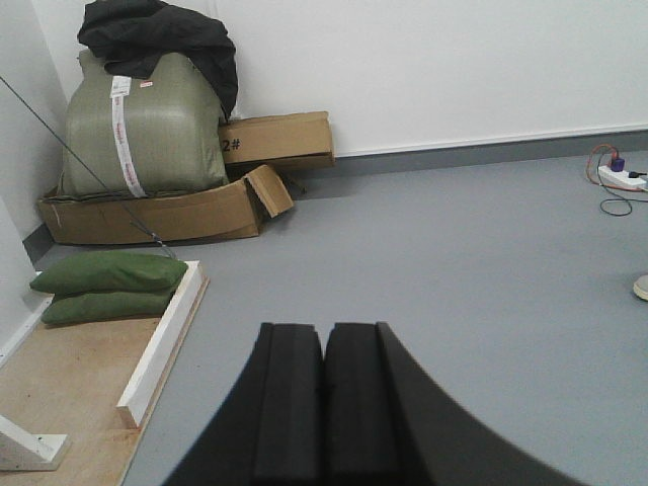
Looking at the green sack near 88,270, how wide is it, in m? Best guess: 0.125 m.
